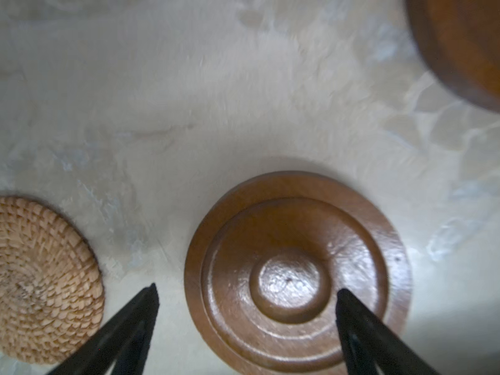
Query: left or right of the jaws: the smaller brown coaster at (292, 240)
Result: Confirmed: right.
Query: Align with the rattan coaster at (31, 288): left or right?
Result: Going by the photo, left.
Query: Find how much the smaller brown coaster at (292, 240) is above or below the end effector axis, per the wrist camera. (in cm)
Result: Estimate: 1.8 cm up.
Query: How far does the camera sit from the rattan coaster at (31, 288)? (in cm)
Result: Estimated at 13.0 cm.
